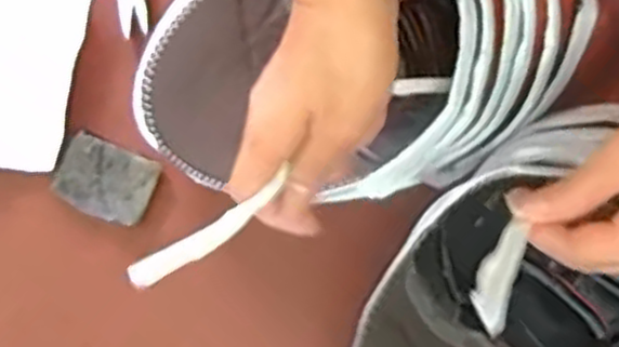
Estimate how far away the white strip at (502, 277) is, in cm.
40.5
